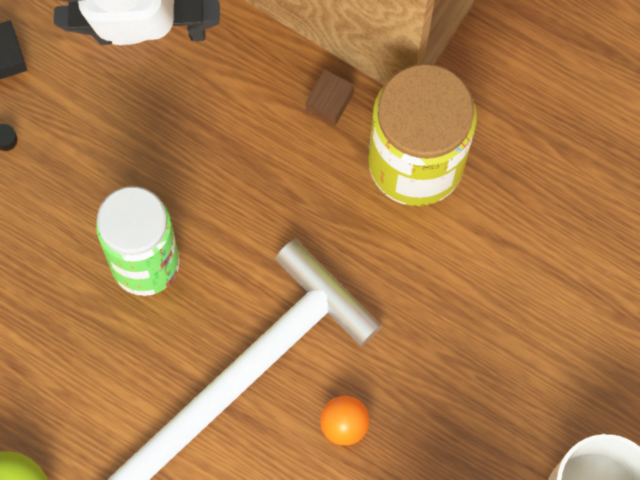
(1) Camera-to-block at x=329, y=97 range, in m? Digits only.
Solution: 1.84
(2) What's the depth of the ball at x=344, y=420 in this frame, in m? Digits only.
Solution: 1.75
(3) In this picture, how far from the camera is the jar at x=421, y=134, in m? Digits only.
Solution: 1.70
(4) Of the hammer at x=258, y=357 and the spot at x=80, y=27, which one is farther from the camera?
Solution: hammer at x=258, y=357
